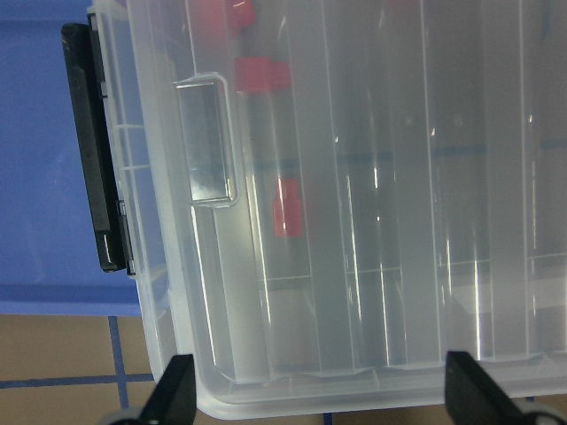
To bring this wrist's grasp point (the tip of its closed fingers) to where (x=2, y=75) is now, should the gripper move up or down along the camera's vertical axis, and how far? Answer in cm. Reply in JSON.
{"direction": "up", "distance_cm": 20.2}

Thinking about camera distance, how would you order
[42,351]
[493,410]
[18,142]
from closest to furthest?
1. [493,410]
2. [18,142]
3. [42,351]

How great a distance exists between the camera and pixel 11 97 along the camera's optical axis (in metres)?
0.429

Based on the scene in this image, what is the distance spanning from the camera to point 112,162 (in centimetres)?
29.7

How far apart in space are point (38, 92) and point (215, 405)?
36.5 centimetres

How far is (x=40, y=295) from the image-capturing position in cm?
45.4

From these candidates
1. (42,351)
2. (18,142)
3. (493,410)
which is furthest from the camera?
(42,351)

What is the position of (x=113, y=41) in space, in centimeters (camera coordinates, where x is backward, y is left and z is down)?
(-25.8, 10.8, -10.9)

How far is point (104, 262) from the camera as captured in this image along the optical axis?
30.7 centimetres

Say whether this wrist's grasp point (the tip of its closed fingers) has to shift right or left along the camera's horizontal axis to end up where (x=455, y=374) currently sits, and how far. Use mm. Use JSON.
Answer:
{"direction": "right", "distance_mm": 44}

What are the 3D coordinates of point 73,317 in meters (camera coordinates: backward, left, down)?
(-0.469, 0.242, 0.118)

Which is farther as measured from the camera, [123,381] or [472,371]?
[123,381]

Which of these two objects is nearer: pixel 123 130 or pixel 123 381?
pixel 123 130

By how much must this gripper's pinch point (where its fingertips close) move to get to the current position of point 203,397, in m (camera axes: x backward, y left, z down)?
(-0.116, 0.068, 0.065)

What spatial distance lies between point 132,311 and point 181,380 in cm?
34.6

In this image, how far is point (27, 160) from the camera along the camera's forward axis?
0.439 metres

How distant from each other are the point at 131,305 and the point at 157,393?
35.3 centimetres

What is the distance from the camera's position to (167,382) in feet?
0.407

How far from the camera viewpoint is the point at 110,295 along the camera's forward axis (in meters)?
0.452

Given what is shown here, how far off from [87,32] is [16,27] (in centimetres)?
20.8

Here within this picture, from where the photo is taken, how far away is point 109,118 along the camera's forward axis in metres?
0.276

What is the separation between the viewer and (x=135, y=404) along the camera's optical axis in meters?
0.487

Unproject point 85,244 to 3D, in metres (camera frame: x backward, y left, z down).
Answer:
(-0.454, 0.221, 0.034)

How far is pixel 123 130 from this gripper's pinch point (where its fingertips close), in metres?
0.195

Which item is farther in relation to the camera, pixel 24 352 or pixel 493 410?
pixel 24 352

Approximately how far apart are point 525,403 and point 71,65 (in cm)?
31.6

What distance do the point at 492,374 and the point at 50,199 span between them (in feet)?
1.459
